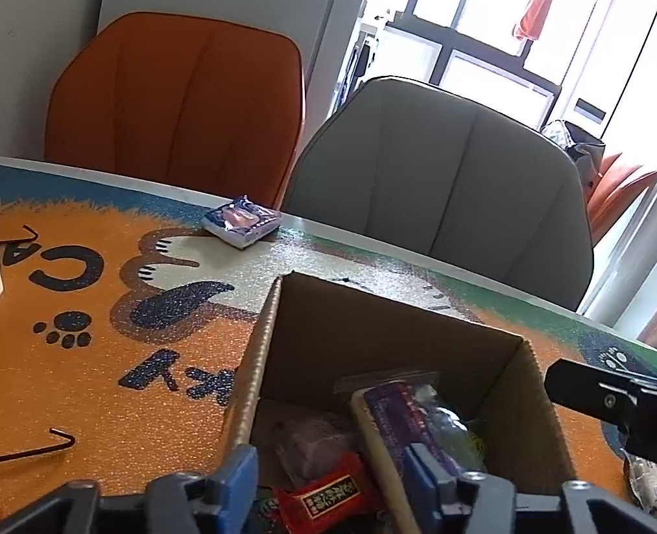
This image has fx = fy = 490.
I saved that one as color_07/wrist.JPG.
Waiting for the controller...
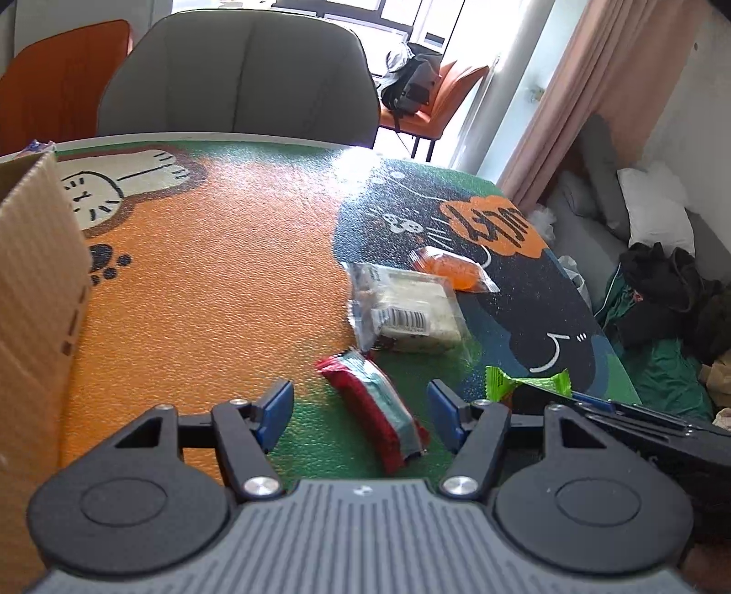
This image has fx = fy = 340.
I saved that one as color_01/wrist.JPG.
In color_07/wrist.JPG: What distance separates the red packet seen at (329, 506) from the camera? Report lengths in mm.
~207 mm.

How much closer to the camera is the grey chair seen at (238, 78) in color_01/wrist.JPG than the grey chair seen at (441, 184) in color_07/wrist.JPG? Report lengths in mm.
265 mm.

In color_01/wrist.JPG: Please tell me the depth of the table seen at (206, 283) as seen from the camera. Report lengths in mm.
~207 mm.

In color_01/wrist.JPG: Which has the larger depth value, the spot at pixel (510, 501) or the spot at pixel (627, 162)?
The spot at pixel (627, 162).

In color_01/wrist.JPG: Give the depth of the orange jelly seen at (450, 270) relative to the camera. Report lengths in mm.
~254 mm.

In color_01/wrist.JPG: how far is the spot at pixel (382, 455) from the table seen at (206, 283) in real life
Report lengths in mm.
~151 mm.

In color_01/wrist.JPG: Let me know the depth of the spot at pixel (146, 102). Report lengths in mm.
~396 mm.

